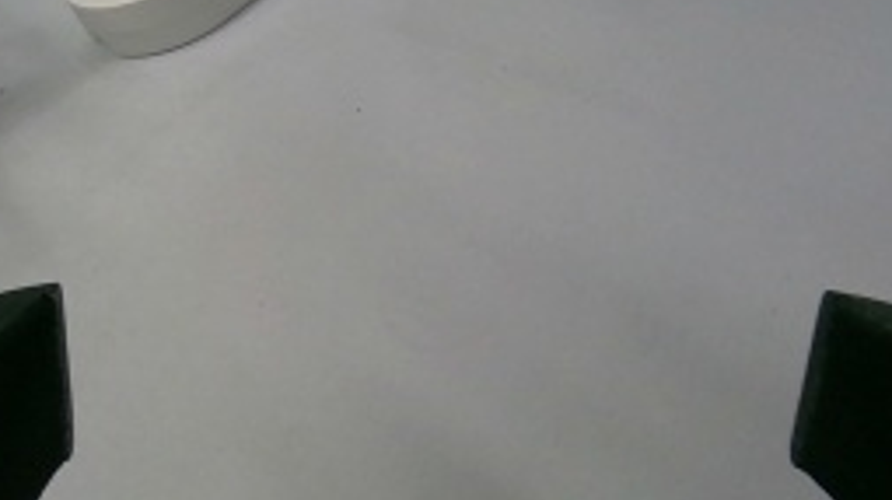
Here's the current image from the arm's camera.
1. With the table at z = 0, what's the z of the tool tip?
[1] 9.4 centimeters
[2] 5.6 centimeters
[1] 9.4 centimeters
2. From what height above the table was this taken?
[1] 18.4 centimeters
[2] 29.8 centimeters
[1] 18.4 centimeters
